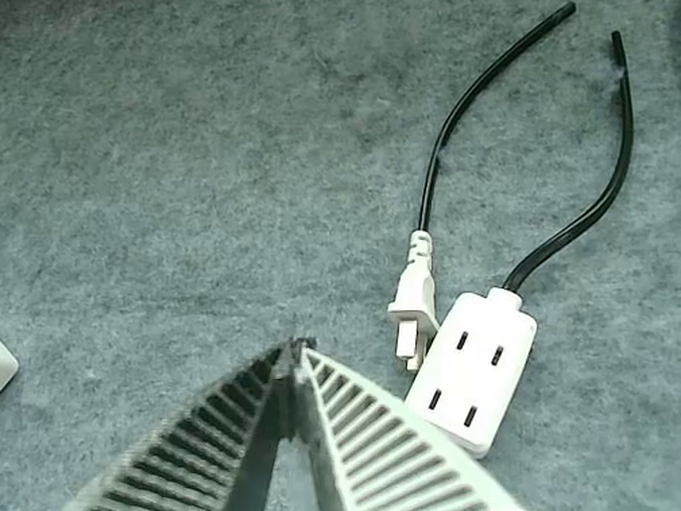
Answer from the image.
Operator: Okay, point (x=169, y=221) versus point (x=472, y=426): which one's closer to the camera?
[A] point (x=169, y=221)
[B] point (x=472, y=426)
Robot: [B]
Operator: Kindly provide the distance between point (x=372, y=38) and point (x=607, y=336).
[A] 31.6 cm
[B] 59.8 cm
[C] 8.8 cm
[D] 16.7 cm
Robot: [D]
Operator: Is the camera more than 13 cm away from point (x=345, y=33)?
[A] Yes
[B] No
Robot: [A]
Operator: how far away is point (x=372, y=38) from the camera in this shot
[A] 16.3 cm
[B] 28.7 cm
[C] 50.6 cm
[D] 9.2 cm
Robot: [B]
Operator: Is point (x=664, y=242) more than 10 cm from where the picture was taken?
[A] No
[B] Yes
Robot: [B]
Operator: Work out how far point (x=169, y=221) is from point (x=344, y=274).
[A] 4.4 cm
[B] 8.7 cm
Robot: [B]
